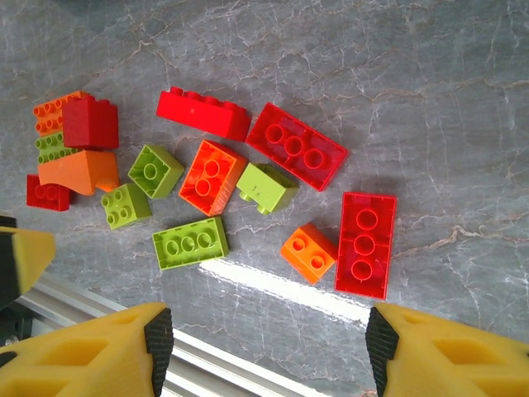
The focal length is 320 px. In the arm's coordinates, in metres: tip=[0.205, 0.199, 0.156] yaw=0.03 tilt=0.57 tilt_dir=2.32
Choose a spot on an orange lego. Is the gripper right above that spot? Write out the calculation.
Orange lego: pixel (307, 250)
Where the gripper would land: (343, 245)
Error right in the image ≈ -0.021 m
Error up in the image ≈ -0.003 m
Image right, in the arm's axes = (cos(yaw), sin(yaw)) = (cos(0.03), sin(0.03)) = (1.000, 0.030)
Image up, in the arm's axes = (-sin(yaw), cos(yaw)) = (-0.030, 1.000)
Move = error right * image right + error up * image up = -0.021 * (1.000, 0.030) + (-0.003) * (-0.030, 1.000) = (-0.021, -0.004) m
New position = tip + move = (0.205, 0.199) + (-0.021, -0.004) = (0.184, 0.195) m
Distance to move = sqrt((-0.021)^2 + (-0.004)^2) = 0.021 m
Lined up (within 0.02 m)? 0.021 >= 0.02, so no
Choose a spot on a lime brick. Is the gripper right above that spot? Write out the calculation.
Lime brick: pixel (263, 185)
Where the gripper would land: (343, 245)
Error right in the image ≈ -0.050 m
Error up in the image ≈ 0.039 m
Image right, in the arm's axes = (cos(yaw), sin(yaw)) = (cos(0.03), sin(0.03)) = (1.000, 0.030)
Image up, in the arm's axes = (-sin(yaw), cos(yaw)) = (-0.030, 1.000)
Move = error right * image right + error up * image up = -0.050 * (1.000, 0.030) + 0.039 * (-0.030, 1.000) = (-0.051, 0.037) m
New position = tip + move = (0.205, 0.199) + (-0.051, 0.037) = (0.154, 0.236) m
Distance to move = sqrt((-0.051)^2 + 0.037^2) = 0.063 m
Lined up (within 0.02 m)? 0.063 >= 0.02, so no
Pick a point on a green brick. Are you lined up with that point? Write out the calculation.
Green brick: pixel (199, 241)
Where the gripper would land: (343, 245)
Error right in the image ≈ -0.115 m
Error up in the image ≈ -0.007 m
Image right, in the arm's axes = (cos(yaw), sin(yaw)) = (cos(0.03), sin(0.03)) = (1.000, 0.030)
Image up, in the arm's axes = (-sin(yaw), cos(yaw)) = (-0.030, 1.000)
Move = error right * image right + error up * image up = -0.115 * (1.000, 0.030) + (-0.007) * (-0.030, 1.000) = (-0.115, -0.010) m
New position = tip + move = (0.205, 0.199) + (-0.115, -0.010) = (0.090, 0.189) m
Distance to move = sqrt((-0.115)^2 + (-0.010)^2) = 0.115 m
Lined up (within 0.02 m)? 0.115 >= 0.02, so no
